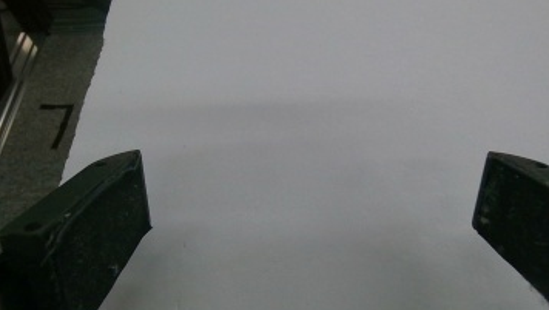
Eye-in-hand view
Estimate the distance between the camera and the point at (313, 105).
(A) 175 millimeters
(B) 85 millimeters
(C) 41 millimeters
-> (A) 175 millimeters
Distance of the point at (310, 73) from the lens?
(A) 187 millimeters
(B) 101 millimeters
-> (A) 187 millimeters
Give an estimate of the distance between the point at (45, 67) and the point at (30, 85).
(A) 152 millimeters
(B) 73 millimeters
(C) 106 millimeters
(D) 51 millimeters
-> (C) 106 millimeters
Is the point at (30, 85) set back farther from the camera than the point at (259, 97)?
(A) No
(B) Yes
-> (B) Yes
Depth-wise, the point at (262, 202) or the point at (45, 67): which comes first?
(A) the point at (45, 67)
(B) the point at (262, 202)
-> (B) the point at (262, 202)
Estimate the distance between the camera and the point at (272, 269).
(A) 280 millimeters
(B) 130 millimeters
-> (B) 130 millimeters
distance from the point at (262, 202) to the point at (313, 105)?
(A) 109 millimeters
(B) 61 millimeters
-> (B) 61 millimeters
